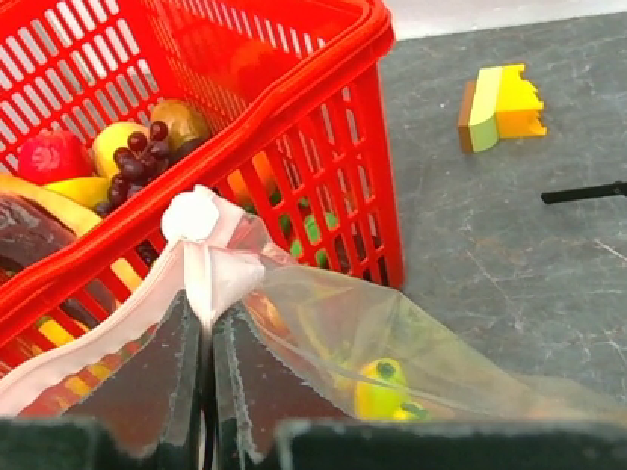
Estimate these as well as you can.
Query: quick q: the spot at [150, 371] under 13 cm from the cam?
Result: Yep.
Query: Is the spot at [20, 89] or the spot at [547, 293] the nearer one?
Result: The spot at [547, 293].
Query: Checking: how far is the spot at [580, 18] from my camera right now?
Result: 68.7 cm.
Query: Quick one: the spot at [58, 337] or the spot at [531, 256], which is farther out from the camera?
Result: The spot at [531, 256].
Query: Tell me how far into the scene the spot at [224, 9] sits, measured from the camera.
Result: 50.0 cm.
